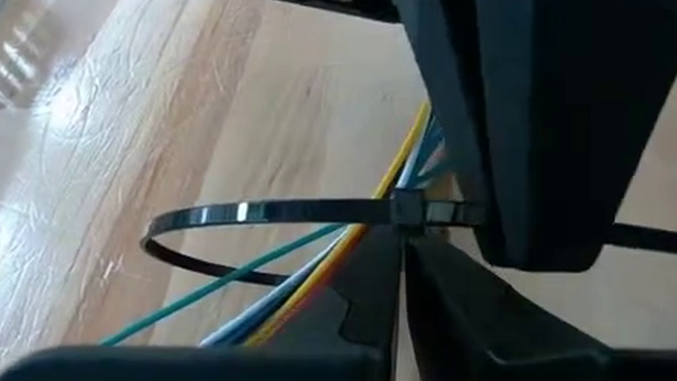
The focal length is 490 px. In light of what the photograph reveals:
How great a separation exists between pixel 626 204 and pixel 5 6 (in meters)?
0.33

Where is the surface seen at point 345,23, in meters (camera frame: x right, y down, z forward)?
(0.003, -0.075, 0.218)

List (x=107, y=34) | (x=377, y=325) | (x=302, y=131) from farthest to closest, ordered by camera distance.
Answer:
(x=107, y=34)
(x=302, y=131)
(x=377, y=325)

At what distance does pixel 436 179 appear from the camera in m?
0.16

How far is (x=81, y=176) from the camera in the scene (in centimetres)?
19.5

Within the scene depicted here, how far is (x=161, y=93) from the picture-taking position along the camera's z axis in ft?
0.70

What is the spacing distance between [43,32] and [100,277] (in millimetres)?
165

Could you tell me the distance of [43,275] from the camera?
0.17 meters

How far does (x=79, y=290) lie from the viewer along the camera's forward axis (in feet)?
0.54

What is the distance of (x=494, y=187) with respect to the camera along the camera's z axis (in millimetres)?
70

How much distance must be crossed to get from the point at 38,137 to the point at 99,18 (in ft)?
0.27

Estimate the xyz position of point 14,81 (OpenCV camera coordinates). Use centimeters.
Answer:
(-15.9, -5.4, 24.0)

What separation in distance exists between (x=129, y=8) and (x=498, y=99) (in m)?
0.25

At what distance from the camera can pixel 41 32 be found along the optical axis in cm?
26.0

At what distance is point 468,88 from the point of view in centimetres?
7.0

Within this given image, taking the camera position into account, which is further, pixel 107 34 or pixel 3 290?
pixel 107 34

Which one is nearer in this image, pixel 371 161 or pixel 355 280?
pixel 355 280
